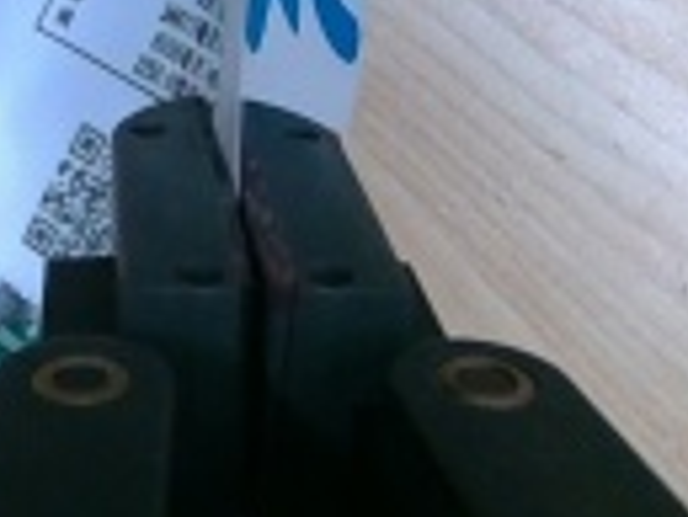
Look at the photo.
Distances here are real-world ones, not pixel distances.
- What's the as-the-crow-flies distance from the spot at (370, 365) to the spot at (82, 471)? No need to be exact.
- ~25 mm
- What's the as-the-crow-flies distance from the spot at (200, 317) to the spot at (461, 205)? No need to be exact.
- ~195 mm
- What's the as-the-crow-flies distance from the spot at (472, 290) to the spot at (466, 29)? No need to be exact.
- ~59 mm
